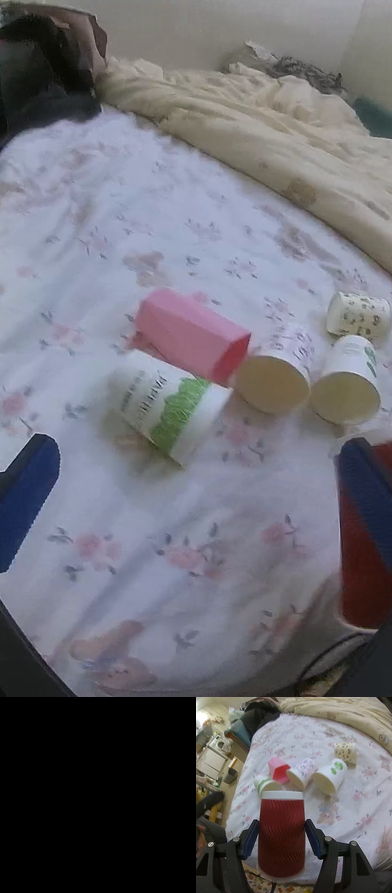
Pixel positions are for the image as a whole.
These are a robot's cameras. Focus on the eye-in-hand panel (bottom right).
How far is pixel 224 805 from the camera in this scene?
1.229 metres

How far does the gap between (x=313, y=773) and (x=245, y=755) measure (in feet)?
3.031

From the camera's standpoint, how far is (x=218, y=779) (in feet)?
5.593

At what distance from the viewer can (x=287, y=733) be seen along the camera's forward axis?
0.423 metres

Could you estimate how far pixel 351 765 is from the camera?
0.236 metres

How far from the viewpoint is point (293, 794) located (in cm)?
10.1

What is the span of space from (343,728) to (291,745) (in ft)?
0.850

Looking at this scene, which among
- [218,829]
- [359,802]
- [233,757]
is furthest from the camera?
[233,757]

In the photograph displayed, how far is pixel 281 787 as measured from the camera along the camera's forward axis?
278 millimetres

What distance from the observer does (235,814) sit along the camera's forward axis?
290 mm

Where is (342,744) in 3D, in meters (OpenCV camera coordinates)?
(0.146, -0.148, 0.218)

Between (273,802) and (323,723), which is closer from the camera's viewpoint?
(273,802)

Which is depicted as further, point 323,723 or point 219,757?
point 219,757

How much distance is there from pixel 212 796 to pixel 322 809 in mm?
231

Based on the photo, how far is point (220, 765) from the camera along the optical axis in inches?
73.49

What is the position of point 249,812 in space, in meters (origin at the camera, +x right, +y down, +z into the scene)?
(-0.152, 0.062, 0.288)

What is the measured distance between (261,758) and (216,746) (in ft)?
8.604
